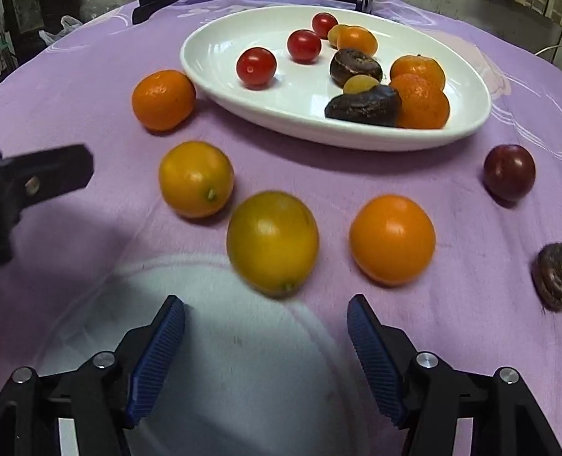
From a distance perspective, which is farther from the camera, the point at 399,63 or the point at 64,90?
the point at 64,90

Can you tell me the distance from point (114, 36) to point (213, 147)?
1.153 feet

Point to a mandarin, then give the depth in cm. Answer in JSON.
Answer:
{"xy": [163, 100], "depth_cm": 17.1}

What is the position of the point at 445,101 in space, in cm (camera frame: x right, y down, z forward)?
(10.4, -7.8, 15.9)

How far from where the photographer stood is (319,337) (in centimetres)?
11.9

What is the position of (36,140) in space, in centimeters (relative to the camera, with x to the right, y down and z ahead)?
(-21.0, -7.5, 19.1)

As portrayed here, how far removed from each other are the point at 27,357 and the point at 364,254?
0.558 ft

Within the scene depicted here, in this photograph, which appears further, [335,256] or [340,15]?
[340,15]

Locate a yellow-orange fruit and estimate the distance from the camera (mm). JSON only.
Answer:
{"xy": [196, 179], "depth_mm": 128}

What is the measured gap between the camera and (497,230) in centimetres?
15.1

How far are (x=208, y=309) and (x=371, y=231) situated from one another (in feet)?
0.248

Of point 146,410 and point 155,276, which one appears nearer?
point 146,410

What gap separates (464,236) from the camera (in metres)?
0.148

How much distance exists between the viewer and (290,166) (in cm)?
17.3

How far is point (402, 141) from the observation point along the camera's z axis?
143mm

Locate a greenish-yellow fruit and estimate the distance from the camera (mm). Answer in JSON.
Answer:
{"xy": [273, 244], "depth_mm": 109}

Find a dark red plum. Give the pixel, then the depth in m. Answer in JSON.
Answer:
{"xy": [509, 173], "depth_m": 0.146}

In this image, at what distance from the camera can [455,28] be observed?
329 mm

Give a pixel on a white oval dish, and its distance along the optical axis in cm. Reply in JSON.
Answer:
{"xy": [226, 54], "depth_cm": 24.0}

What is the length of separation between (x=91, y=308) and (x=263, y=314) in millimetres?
83

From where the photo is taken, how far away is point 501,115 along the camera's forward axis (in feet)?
0.694

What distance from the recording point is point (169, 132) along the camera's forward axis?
0.622 feet

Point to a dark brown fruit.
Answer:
(561,276)
